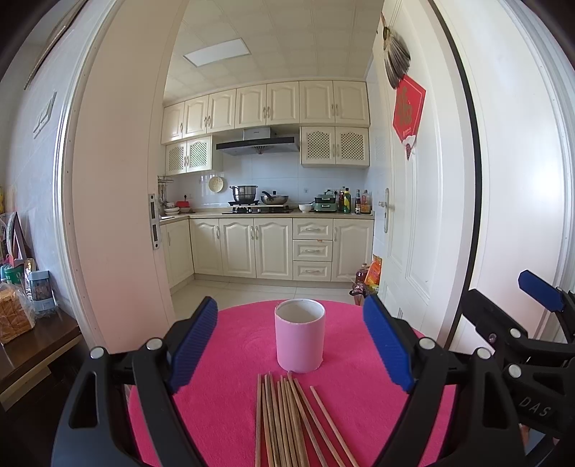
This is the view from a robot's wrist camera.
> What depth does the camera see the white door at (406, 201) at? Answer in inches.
32.7 in
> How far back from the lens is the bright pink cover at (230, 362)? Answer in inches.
13.3 in
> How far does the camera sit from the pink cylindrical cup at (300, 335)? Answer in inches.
11.8 in
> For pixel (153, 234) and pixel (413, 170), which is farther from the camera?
Pixel (413, 170)
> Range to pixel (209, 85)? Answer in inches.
77.4 in
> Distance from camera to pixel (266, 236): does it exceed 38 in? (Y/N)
Y
